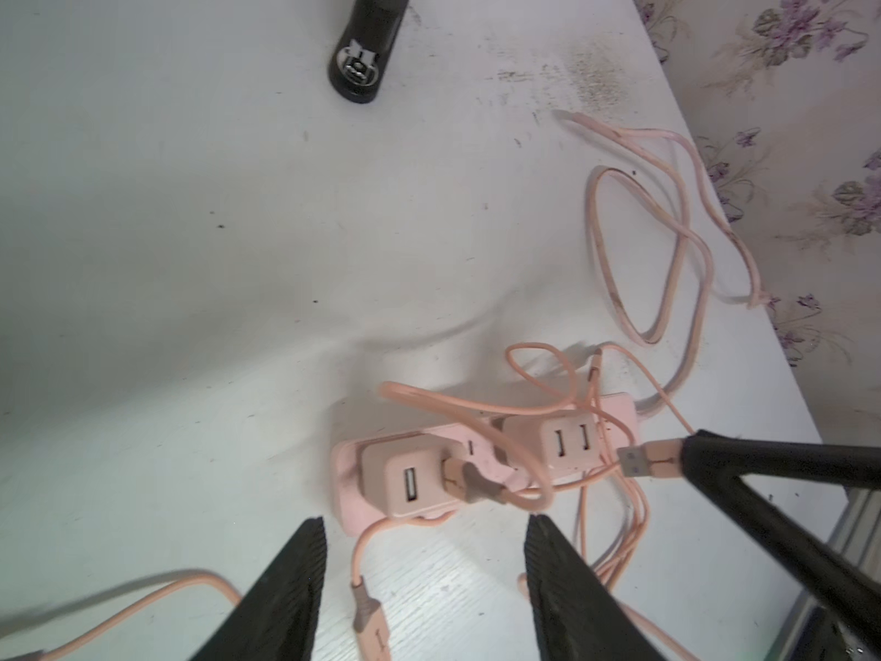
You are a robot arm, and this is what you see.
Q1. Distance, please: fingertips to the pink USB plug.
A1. 0.118 m

